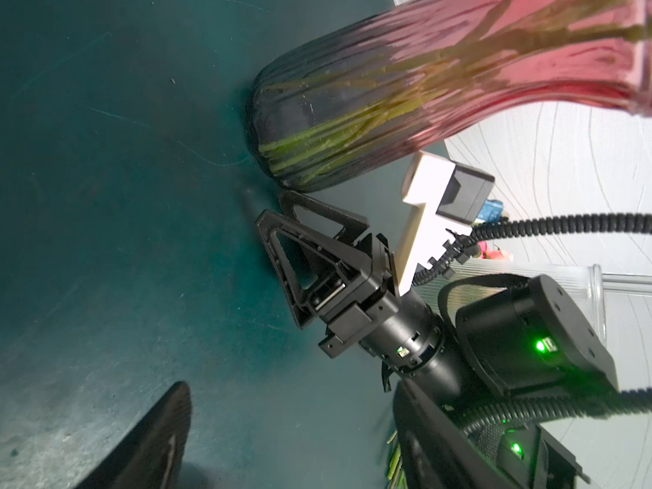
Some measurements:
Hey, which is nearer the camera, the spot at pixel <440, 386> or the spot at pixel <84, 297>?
spot at pixel <84, 297>
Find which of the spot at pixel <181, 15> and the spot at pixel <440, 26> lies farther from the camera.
spot at pixel <181, 15>
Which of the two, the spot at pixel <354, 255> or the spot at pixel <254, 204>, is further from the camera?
spot at pixel <254, 204>
